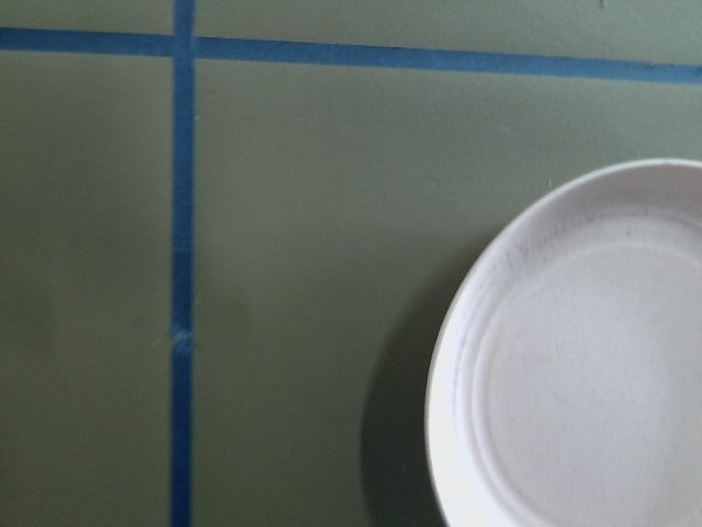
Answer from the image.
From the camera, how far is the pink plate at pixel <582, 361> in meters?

0.249

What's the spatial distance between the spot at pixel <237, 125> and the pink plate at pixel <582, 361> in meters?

0.201

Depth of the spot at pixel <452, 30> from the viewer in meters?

0.248

